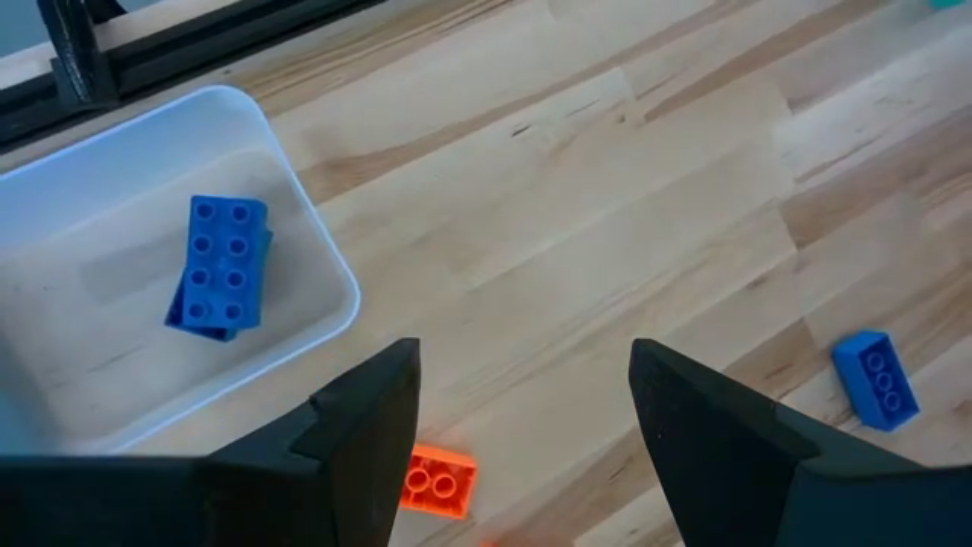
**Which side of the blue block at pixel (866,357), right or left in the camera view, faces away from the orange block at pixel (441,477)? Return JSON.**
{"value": "right"}

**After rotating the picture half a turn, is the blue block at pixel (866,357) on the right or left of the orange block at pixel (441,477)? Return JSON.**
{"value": "left"}

